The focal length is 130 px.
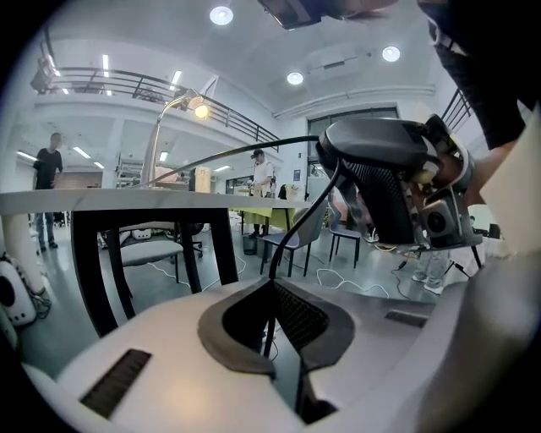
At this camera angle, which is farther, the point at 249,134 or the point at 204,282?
the point at 249,134

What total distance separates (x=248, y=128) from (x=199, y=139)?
6.177ft

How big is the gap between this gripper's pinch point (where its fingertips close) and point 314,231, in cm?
102.5

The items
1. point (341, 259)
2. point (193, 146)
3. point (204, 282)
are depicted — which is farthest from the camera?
point (193, 146)

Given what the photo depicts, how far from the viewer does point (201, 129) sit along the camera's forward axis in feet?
8.524

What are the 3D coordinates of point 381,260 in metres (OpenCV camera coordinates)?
(1.715, 0.698, 1.554)

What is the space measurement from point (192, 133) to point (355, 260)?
4.026 meters

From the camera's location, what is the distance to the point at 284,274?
4.239 feet

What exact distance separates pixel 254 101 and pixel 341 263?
5.846m

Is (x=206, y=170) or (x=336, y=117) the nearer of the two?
(x=206, y=170)

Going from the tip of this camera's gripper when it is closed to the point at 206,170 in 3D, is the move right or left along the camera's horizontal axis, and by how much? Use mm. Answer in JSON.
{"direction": "left", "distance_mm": 352}

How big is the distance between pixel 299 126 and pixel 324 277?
5506 millimetres

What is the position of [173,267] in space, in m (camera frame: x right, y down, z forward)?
(-1.065, 0.573, 1.160)

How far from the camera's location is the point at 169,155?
3631 millimetres

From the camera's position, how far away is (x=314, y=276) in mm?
1265

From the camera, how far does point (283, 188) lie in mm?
4924

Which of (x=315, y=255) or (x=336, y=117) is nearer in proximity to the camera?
(x=315, y=255)

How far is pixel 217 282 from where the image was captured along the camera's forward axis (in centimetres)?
104.2

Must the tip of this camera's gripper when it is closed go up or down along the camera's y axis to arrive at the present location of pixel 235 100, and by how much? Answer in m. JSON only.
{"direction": "up", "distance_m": 3.939}

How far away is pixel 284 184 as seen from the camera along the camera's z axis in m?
5.099

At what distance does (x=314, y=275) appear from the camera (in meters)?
1.285

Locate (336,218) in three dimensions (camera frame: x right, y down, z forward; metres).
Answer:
(0.871, 0.038, 1.595)

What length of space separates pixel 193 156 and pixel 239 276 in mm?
4783

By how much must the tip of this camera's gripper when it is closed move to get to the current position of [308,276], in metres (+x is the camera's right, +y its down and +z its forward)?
(0.398, 0.594, 1.140)

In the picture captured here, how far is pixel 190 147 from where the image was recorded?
337.0cm

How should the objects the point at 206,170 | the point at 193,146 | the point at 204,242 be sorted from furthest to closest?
the point at 193,146
the point at 204,242
the point at 206,170

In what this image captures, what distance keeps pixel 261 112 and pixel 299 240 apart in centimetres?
545.5
